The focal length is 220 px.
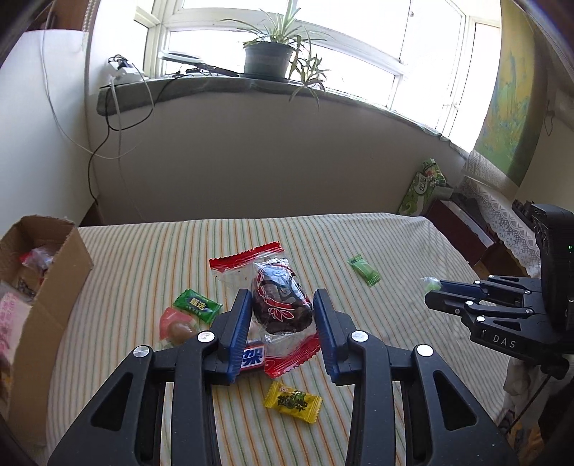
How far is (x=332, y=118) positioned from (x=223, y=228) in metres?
0.48

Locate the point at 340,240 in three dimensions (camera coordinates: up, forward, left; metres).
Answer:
(-0.004, 0.313, -0.083)

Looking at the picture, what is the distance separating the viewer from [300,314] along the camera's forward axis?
103 millimetres

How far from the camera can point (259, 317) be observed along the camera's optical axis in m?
0.10

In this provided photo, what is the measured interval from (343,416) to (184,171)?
0.61 meters

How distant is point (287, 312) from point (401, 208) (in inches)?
38.44

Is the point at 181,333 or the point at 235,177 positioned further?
the point at 235,177

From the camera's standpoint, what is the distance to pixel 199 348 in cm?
6.8

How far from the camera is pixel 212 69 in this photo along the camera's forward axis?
2.185 feet

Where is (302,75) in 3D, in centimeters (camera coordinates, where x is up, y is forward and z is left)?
(34.3, 37.1, -4.2)

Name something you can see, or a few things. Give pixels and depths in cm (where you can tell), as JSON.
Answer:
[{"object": "red jelly cup", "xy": [178, 324], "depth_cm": 16.8}, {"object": "green tissue pack", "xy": [423, 190], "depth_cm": 76.5}, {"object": "striped table", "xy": [359, 237], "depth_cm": 32.8}, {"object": "cardboard box", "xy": [54, 280]}, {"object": "dark snack", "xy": [276, 283], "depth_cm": 11.5}]

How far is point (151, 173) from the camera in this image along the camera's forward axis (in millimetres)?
506

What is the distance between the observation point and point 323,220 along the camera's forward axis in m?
0.34

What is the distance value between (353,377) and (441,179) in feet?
3.06

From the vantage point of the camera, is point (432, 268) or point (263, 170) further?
point (263, 170)

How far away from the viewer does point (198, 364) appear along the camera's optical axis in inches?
2.38

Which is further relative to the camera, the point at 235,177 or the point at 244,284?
the point at 235,177

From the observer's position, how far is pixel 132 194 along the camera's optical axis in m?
0.52
